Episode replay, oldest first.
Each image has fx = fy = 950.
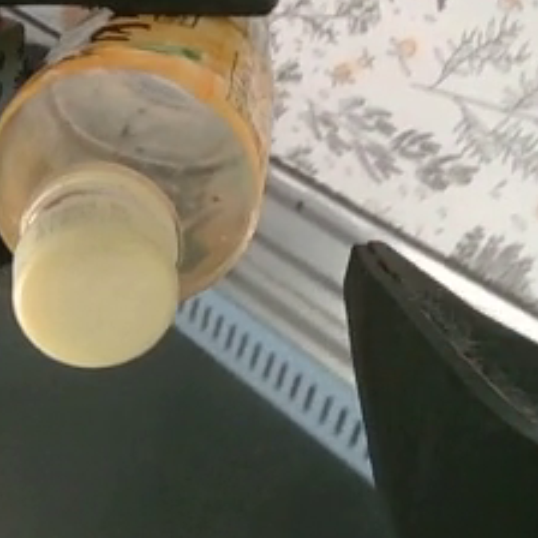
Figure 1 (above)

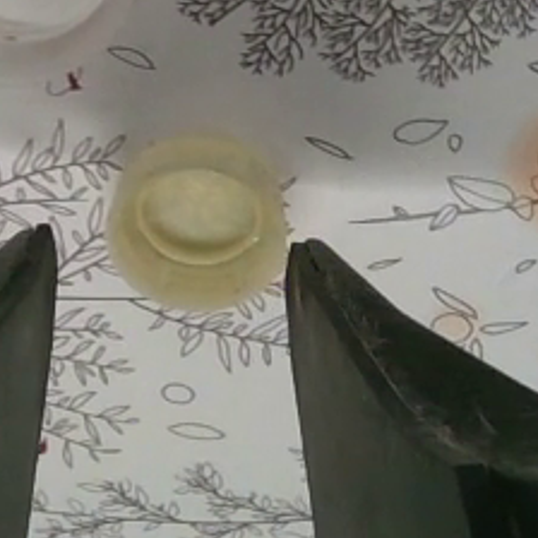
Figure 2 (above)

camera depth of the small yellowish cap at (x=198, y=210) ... 6 inches
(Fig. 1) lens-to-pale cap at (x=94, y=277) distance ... 6 inches
